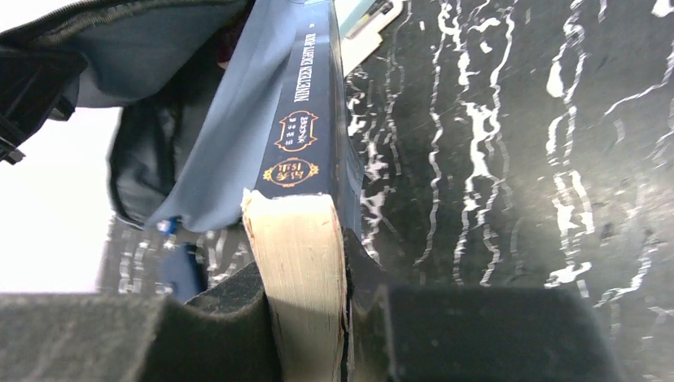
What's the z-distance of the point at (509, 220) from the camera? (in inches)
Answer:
10.4 inches
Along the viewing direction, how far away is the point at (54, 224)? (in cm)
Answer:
66.9 centimeters
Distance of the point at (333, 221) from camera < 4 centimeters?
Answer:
no
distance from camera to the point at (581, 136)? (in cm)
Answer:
24.5 centimeters
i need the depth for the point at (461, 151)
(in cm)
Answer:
29.5 centimeters
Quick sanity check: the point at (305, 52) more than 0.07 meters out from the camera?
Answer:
yes
